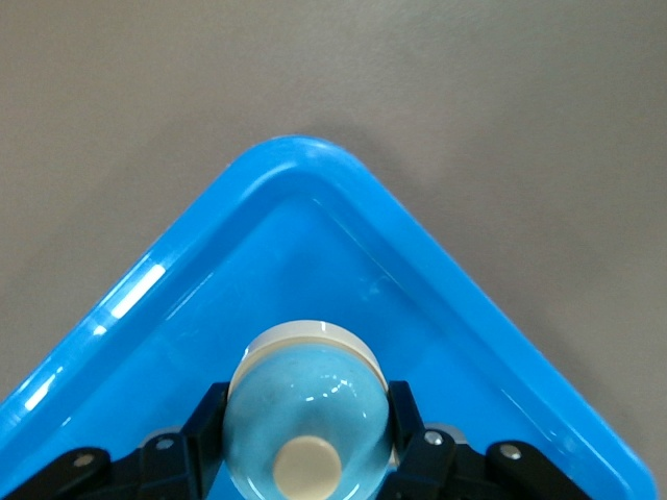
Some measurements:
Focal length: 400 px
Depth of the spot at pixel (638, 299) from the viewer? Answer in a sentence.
Measured from the camera, the spot at pixel (638, 299) is 8.1 inches away.
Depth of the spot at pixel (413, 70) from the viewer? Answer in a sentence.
Measured from the camera, the spot at pixel (413, 70) is 7.3 inches away.
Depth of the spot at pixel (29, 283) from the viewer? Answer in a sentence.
Measured from the camera, the spot at pixel (29, 283) is 7.7 inches away.
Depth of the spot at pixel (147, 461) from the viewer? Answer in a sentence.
Measured from the camera, the spot at pixel (147, 461) is 4.1 inches away.
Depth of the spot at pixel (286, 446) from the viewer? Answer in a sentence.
Measured from the camera, the spot at pixel (286, 446) is 4.4 inches away.
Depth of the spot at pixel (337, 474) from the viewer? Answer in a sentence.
Measured from the camera, the spot at pixel (337, 474) is 4.5 inches away.
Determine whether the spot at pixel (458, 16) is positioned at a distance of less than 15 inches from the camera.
Yes
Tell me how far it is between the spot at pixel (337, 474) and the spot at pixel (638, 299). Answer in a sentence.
In the real scene, the spot at pixel (337, 474) and the spot at pixel (638, 299) are separated by 7.3 inches, point to point.
